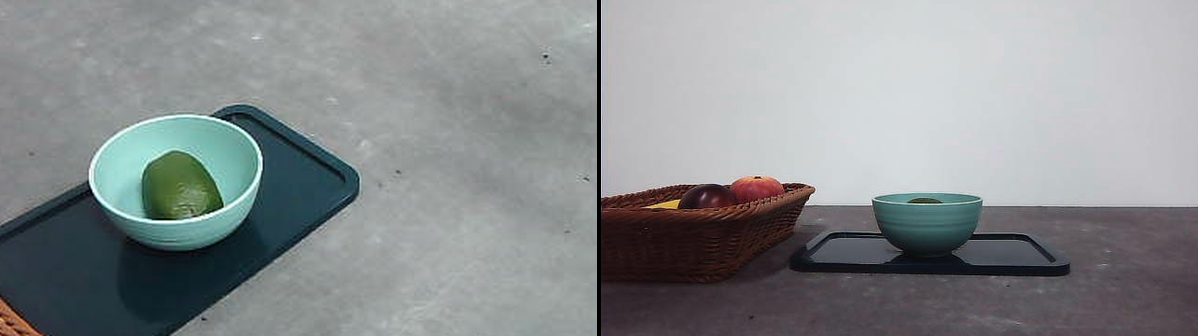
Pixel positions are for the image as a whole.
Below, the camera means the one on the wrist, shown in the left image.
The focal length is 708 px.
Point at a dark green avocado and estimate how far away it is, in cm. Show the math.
Pixel: (180, 183)
Edges: (142, 192), (211, 178)
Apparent size = √((211 - 142)² + (192 - 178)²) = 70 px
Physical size ≈ 5.2 cm
Depth = focal length · physical size / apparent size = 708 · 5.2 / 70 = 52.6 cm
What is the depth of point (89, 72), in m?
0.70
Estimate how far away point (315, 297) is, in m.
0.52
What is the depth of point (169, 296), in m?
0.51
